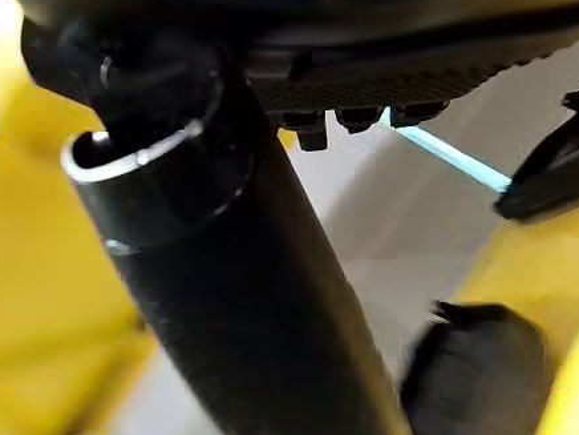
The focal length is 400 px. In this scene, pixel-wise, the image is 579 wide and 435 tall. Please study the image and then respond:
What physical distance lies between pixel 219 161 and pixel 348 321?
36 millimetres

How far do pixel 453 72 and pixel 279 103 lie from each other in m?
0.032

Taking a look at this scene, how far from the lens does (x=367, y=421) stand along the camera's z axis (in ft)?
0.257

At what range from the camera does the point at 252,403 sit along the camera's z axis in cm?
7.0

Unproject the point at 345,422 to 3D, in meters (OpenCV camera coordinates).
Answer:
(0.011, 0.038, 0.076)

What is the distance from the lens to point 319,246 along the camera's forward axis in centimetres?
6.4

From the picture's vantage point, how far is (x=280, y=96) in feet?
0.239

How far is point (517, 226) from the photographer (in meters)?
0.455

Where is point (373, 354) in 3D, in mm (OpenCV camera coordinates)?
(17, 27, 78)

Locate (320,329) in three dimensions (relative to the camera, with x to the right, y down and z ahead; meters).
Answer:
(0.005, 0.018, 0.066)

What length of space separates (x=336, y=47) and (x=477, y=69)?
0.089 feet

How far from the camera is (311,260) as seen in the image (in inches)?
2.46

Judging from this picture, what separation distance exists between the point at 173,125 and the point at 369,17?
0.103 feet

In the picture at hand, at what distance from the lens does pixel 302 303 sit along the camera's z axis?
0.208 feet

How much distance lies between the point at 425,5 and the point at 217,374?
0.213 feet

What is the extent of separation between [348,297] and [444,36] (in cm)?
4.5

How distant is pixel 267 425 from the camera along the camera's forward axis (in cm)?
7.3

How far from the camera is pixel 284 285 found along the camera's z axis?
0.201 ft
